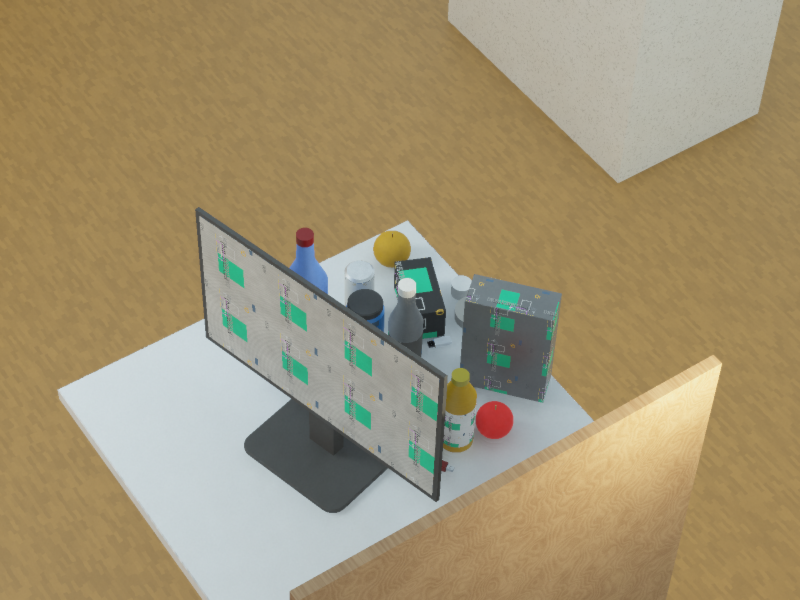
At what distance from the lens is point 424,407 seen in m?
2.93

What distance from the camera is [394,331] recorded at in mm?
3266

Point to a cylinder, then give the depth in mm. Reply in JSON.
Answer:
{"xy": [460, 287], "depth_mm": 3482}

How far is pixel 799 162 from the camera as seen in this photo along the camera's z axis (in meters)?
5.04

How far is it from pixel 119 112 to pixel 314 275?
2.01 m

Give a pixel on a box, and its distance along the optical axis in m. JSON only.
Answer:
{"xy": [425, 293], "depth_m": 3.411}

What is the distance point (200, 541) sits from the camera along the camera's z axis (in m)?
3.14

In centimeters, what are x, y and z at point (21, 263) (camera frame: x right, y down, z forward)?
(-93.4, -9.0, 473.9)

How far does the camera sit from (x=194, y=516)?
317.3cm

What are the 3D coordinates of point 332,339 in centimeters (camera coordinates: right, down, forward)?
(-10.5, 6.2, 299.6)

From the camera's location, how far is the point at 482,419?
325.6 cm

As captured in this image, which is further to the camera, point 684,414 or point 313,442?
point 313,442

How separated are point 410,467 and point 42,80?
8.127 feet

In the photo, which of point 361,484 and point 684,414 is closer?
point 684,414

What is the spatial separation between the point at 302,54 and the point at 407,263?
1928 mm

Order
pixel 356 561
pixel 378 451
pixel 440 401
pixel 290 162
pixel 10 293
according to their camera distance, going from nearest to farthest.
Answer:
pixel 356 561
pixel 440 401
pixel 378 451
pixel 10 293
pixel 290 162

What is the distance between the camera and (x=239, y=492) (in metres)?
3.21

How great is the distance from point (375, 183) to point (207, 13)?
808 mm

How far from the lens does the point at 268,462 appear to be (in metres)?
3.24
